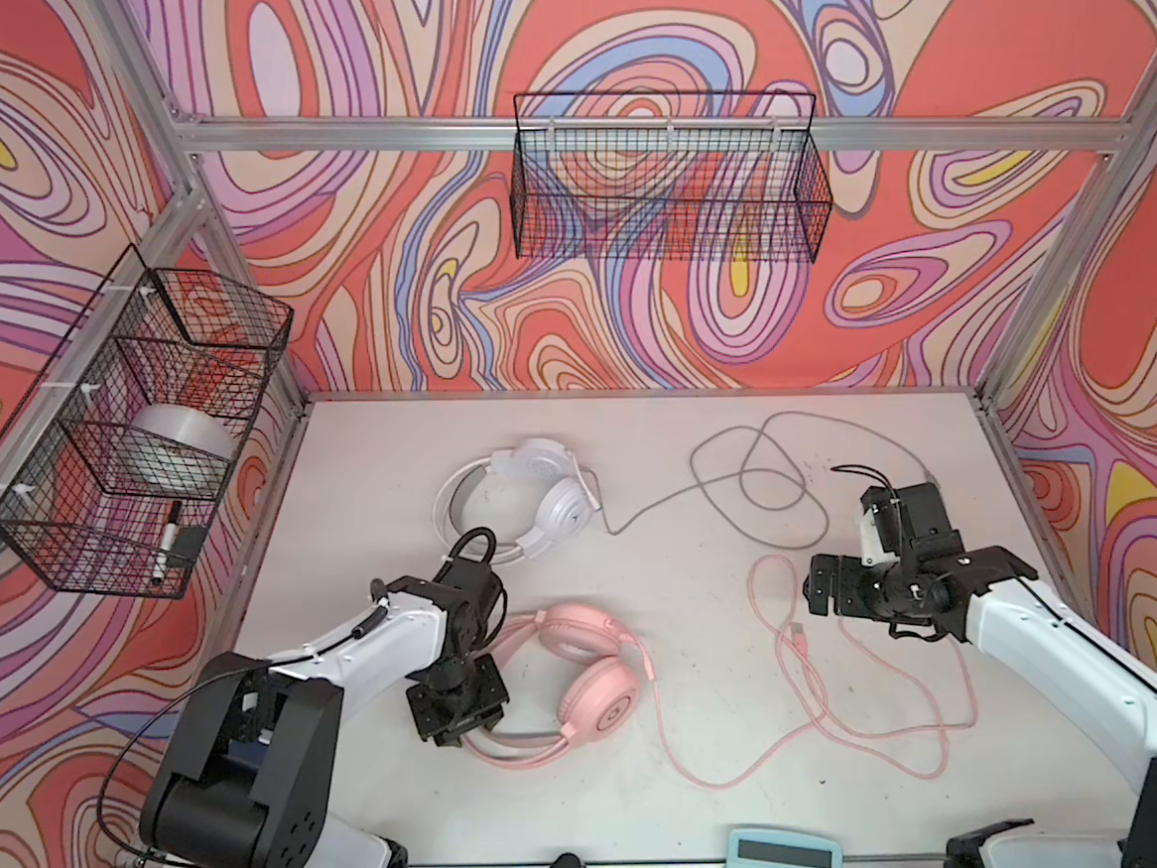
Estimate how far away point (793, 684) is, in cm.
91.4
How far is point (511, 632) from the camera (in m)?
0.913
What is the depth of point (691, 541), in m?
1.049
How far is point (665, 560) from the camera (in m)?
1.025
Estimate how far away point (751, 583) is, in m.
0.999
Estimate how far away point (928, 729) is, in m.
0.888
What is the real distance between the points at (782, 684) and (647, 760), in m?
0.196
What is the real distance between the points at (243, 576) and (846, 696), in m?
0.854
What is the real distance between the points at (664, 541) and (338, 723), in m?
0.631
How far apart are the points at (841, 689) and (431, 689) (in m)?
0.501
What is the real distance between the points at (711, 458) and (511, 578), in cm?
37.3
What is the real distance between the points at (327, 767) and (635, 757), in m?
0.465
